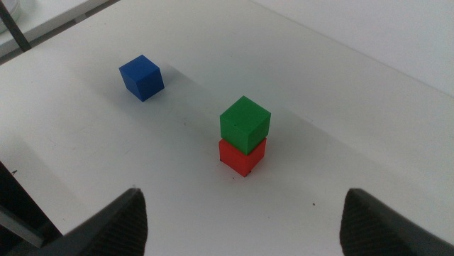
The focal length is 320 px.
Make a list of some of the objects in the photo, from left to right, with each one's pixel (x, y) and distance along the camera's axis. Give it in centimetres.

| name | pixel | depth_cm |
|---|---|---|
| blue cube | [140, 76] | 53.9 |
| red cube | [240, 163] | 45.4 |
| green cube | [245, 124] | 40.4 |

